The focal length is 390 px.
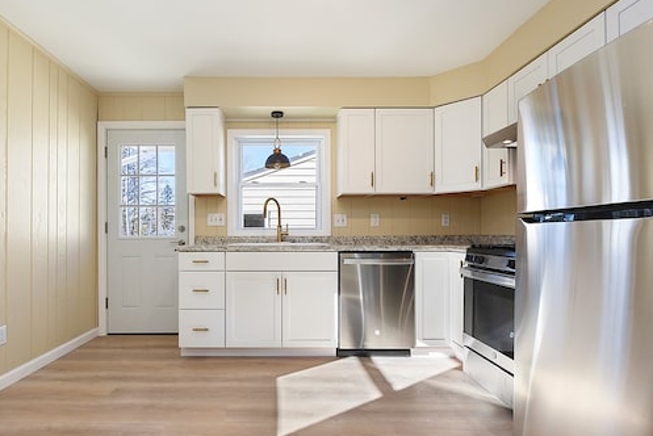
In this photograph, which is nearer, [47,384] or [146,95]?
[47,384]

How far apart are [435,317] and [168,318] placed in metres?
2.45

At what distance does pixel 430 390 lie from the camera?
2.41 meters

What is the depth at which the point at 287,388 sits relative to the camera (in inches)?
93.2

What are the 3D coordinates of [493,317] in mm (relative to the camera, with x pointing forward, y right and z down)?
(2366, 965, 586)

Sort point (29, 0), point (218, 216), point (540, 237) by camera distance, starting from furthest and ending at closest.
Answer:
point (218, 216) → point (29, 0) → point (540, 237)

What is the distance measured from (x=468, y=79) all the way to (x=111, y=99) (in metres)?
3.22

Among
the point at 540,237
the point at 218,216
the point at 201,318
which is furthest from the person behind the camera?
the point at 218,216

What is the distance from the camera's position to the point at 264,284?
3.02 metres

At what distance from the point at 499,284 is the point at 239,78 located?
2548mm

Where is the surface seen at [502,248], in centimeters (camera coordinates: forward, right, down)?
(243, 104, 19)

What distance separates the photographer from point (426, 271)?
10.3 feet

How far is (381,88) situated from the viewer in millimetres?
3501

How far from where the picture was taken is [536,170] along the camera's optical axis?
1.65m

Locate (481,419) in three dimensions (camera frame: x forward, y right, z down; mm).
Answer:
(2033, 786, 1036)

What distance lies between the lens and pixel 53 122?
2.86 metres

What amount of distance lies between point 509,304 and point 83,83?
12.3 feet

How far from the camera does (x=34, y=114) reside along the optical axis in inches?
103

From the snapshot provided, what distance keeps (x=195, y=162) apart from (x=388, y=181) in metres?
1.66

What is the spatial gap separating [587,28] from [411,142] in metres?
1.45

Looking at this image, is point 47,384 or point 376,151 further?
point 376,151

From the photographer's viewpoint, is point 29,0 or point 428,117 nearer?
point 29,0

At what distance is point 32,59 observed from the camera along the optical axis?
8.65 feet
